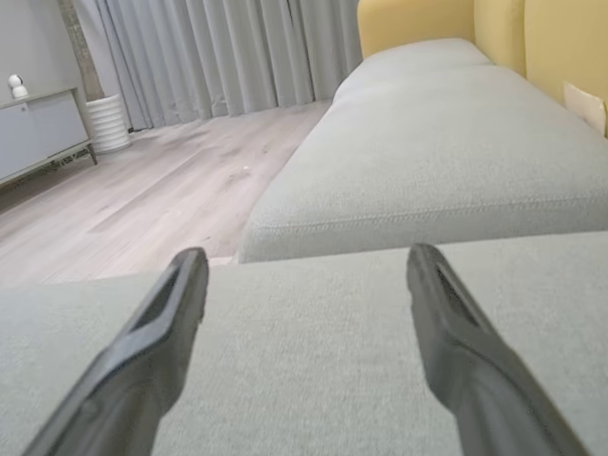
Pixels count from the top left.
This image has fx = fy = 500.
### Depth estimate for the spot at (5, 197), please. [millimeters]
Roughly 2766 mm

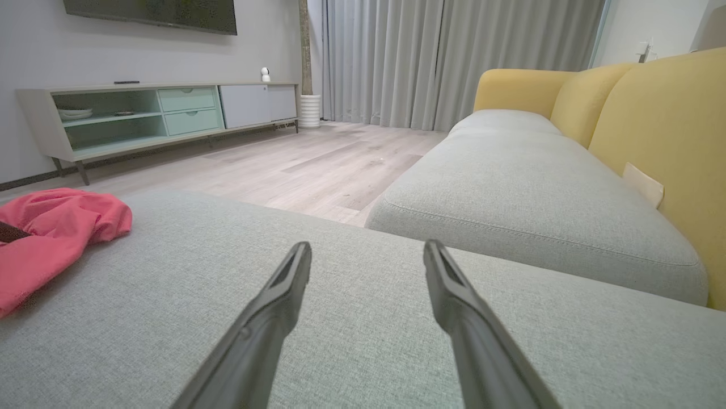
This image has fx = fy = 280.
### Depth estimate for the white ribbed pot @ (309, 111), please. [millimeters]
Roughly 3271 mm

